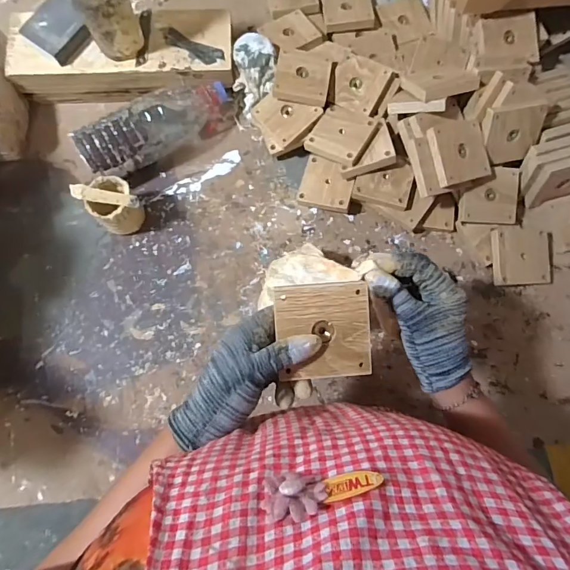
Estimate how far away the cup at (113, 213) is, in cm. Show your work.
Opposite edges: (84, 205), (143, 205)
True size ~ 8.7 cm
Apparent size = 143 - 84 = 59 px
Focal length ~ 420 px
Distance from the camera = focal length * true size / apparent size = 420 * 8.7 / 59 = 61.9 cm
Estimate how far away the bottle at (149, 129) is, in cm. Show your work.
Opposite edges: (84, 162), (226, 89)
True size ~ 24.5 cm
Apparent size = sqrt((226 - 84)**2 + (162 - 89)**2) = 160 px
Distance from the camera = focal length * true size / apparent size = 420 * 24.5 / 160 = 64.3 cm
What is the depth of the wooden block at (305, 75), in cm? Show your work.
Opposite edges: (275, 72), (330, 81)
True size ~ 8.5 cm
Apparent size = sqrt((330 - 275)**2 + (81 - 72)**2) = 56 px
Distance from the camera = focal length * true size / apparent size = 420 * 8.5 / 56 = 63.8 cm
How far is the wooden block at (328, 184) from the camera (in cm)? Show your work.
Opposite edges: (301, 179), (352, 192)
True size ~ 8.2 cm
Apparent size = sqrt((352 - 301)**2 + (192 - 179)**2) = 53 px
Distance from the camera = focal length * true size / apparent size = 420 * 8.2 / 53 = 65.0 cm
